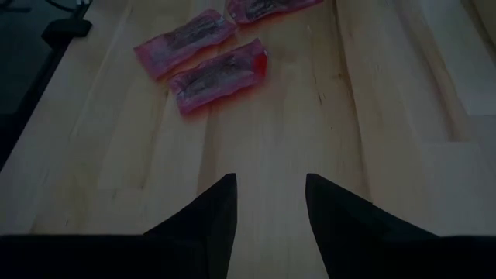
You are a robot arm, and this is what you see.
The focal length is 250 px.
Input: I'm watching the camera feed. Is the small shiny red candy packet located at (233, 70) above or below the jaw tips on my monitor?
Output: Above.
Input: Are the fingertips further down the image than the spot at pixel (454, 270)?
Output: Nope.
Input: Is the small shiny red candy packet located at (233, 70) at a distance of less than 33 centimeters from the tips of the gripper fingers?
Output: Yep.
